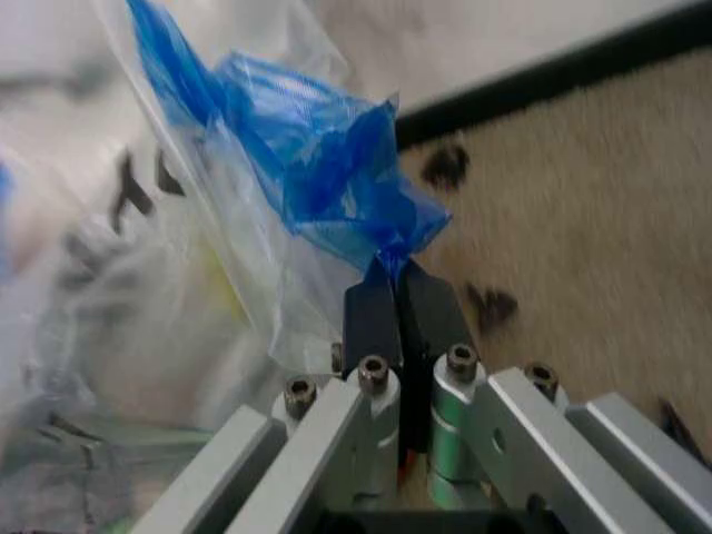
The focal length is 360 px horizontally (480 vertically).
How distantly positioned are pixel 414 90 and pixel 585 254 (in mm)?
261

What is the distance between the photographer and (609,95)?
44.8 centimetres

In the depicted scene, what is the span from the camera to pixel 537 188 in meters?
0.439

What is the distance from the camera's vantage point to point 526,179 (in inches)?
17.72

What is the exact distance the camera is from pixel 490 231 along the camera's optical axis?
440 millimetres

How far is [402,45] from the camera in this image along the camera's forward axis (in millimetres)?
454

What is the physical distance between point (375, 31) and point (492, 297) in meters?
0.276

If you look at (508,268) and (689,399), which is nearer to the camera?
(689,399)

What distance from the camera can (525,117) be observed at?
48.5cm

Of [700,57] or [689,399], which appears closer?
[689,399]

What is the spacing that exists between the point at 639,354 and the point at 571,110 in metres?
0.251

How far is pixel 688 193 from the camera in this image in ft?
1.206

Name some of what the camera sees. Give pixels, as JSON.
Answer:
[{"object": "garbage bag", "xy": [324, 185]}]

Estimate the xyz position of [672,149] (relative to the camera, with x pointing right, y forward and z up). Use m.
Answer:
(0.353, 0.393, 0.100)

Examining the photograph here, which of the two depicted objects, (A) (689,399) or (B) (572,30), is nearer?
(A) (689,399)

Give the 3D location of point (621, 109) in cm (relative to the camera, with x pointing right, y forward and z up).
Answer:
(32.9, 43.5, 14.8)

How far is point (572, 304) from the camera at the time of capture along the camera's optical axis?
0.369 metres

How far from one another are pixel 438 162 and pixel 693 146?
27.7 centimetres
